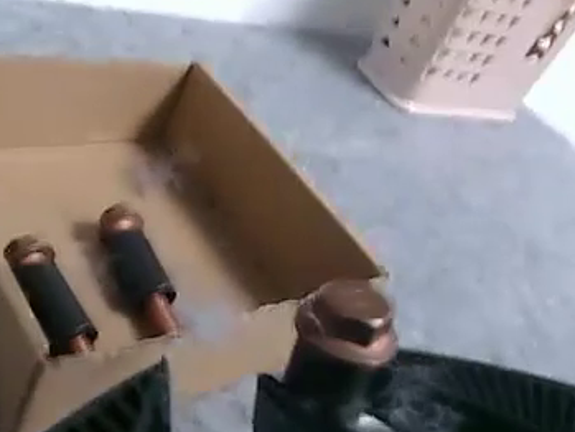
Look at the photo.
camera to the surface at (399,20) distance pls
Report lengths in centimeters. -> 58.0 centimeters
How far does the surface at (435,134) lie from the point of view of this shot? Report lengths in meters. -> 0.528 meters
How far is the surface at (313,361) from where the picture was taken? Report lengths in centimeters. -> 13.3 centimeters
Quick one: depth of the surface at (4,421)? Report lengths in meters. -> 0.214 meters
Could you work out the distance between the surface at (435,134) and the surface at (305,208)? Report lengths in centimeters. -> 23.4 centimeters
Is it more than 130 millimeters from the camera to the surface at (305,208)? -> Yes
